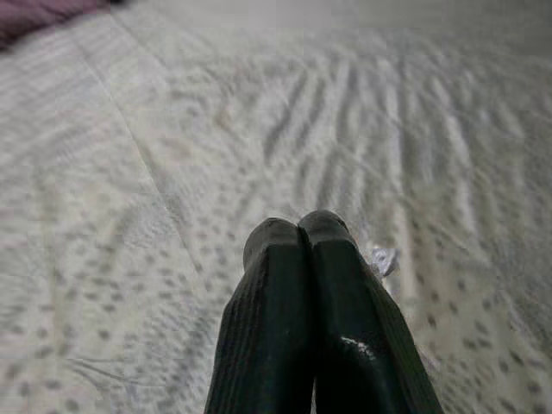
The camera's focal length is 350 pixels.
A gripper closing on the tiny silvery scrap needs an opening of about 0.019 meters.
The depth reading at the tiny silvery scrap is 0.266 meters.
